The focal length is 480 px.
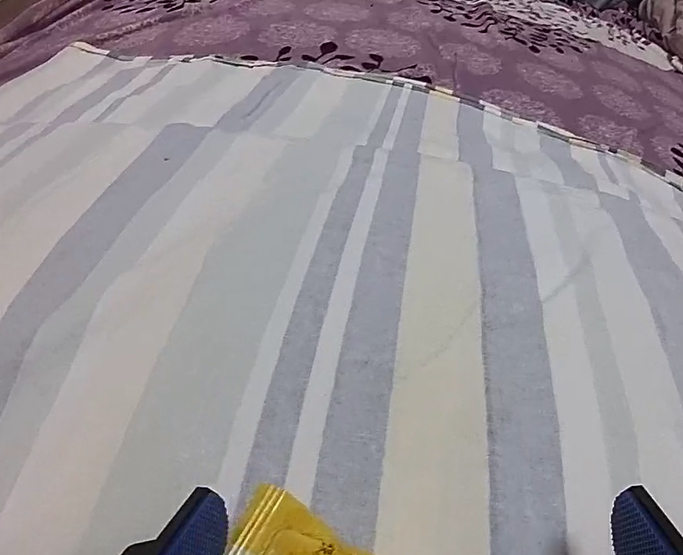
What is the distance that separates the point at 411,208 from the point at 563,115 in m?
0.385

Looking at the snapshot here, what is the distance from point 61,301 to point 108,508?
90mm

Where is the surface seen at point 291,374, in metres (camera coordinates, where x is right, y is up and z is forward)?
(-0.016, -0.031, 0.153)

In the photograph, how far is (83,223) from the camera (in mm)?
208

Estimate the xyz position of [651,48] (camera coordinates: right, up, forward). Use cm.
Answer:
(67.4, 57.0, 85.7)

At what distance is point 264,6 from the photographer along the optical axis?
65.0cm

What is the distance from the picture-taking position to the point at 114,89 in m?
0.414

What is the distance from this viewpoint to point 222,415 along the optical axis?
0.139 meters

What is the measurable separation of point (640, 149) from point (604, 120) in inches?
2.56

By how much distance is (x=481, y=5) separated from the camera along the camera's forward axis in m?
0.774

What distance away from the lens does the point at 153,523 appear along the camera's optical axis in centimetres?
11.2

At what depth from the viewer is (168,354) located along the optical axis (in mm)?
154

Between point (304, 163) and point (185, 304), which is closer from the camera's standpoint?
point (185, 304)

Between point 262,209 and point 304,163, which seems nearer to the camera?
point 262,209

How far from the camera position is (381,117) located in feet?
1.350

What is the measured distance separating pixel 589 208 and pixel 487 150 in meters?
0.135

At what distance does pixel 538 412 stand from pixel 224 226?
15.0cm

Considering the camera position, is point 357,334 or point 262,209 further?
point 262,209

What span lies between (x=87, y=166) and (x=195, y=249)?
0.119 m

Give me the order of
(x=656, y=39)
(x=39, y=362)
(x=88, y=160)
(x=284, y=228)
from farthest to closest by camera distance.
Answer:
(x=656, y=39)
(x=88, y=160)
(x=284, y=228)
(x=39, y=362)

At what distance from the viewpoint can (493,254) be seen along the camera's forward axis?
0.214 meters

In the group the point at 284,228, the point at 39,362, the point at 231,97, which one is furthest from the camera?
the point at 231,97

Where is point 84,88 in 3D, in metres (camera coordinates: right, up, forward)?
(-0.267, 0.202, 0.418)
